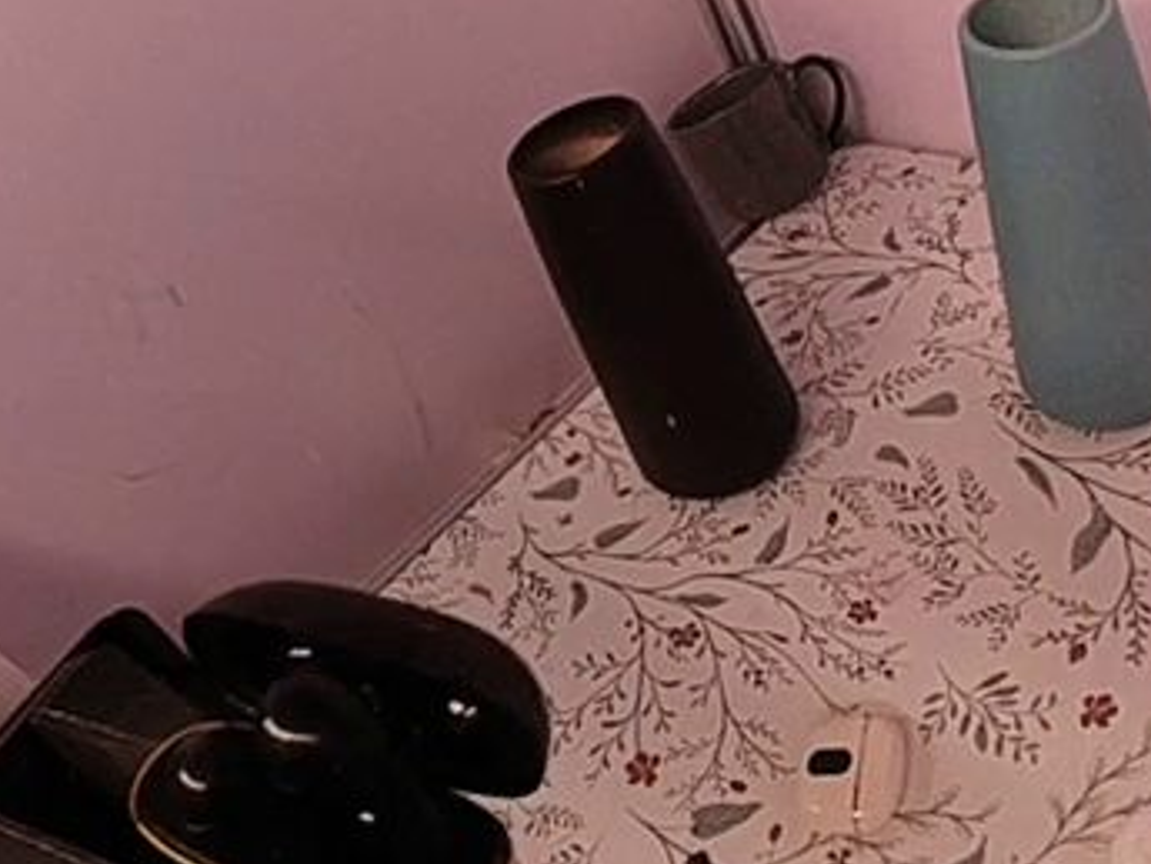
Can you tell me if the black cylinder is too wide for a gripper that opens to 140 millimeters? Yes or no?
no
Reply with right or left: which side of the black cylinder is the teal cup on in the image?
right
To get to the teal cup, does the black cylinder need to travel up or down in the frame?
up
